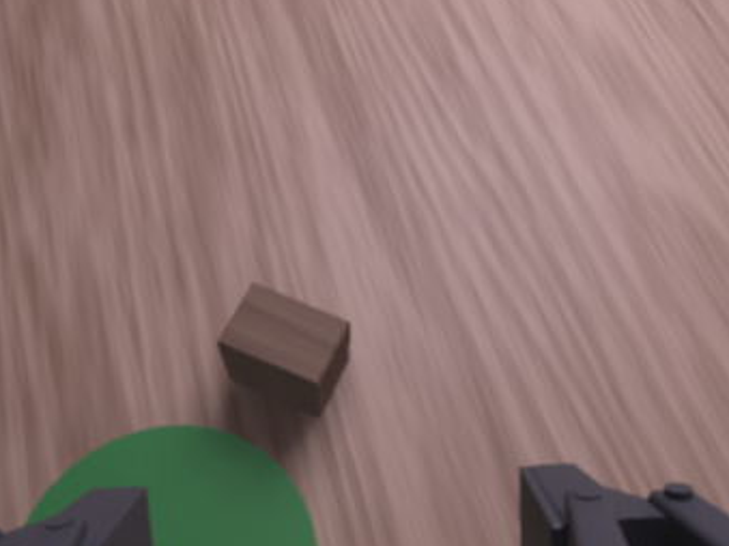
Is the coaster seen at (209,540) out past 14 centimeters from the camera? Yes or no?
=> yes
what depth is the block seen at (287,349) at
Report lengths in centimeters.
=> 24.3 centimeters
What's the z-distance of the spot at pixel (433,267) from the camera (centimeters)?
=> 30.0 centimeters
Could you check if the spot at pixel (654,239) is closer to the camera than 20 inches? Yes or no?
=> yes
